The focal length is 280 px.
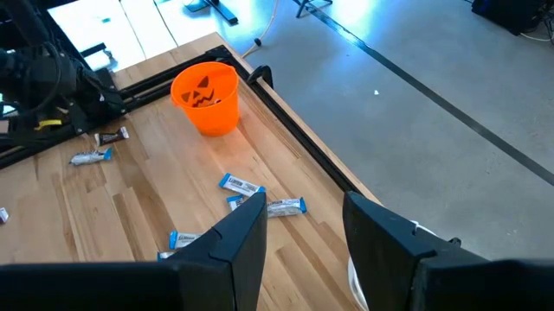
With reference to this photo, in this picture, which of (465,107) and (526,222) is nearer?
(526,222)

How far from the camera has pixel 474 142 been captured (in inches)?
65.65

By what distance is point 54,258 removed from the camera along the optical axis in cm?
52.3

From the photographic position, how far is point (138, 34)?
2.44 meters

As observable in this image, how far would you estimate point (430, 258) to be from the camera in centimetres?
5.9

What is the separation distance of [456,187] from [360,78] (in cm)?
97.3

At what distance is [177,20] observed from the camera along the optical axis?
2568 mm

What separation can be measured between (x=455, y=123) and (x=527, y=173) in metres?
0.46

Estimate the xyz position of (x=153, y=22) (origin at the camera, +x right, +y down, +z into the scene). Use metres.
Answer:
(-1.182, -1.213, 2.544)

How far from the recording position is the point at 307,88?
1987 millimetres

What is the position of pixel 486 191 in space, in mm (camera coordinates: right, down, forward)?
(1095, 194, 1492)

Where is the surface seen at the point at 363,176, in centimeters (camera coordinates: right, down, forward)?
(45.6, 12.0, 157.9)

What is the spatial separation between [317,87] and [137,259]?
5.568 feet

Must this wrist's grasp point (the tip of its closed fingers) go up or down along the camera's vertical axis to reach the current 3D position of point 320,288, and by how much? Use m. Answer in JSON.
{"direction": "down", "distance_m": 0.211}

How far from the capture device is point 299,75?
2.07 m

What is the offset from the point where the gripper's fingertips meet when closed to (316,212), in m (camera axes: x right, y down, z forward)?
(0.056, 0.096, 0.446)

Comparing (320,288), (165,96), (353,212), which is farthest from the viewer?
(165,96)

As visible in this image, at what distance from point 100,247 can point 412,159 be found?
1557 millimetres

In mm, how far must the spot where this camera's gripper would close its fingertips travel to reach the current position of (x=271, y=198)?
475

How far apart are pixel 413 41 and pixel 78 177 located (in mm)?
2414

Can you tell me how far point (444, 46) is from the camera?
7.179 feet

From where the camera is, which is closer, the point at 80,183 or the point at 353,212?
the point at 353,212

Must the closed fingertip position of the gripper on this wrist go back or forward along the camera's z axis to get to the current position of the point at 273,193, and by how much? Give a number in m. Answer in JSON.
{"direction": "forward", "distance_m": 0.475}

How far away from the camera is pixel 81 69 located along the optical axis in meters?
0.60

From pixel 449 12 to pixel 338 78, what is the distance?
1.34m

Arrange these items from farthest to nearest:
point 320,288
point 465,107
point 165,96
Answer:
point 465,107, point 165,96, point 320,288

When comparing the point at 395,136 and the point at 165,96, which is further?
the point at 395,136
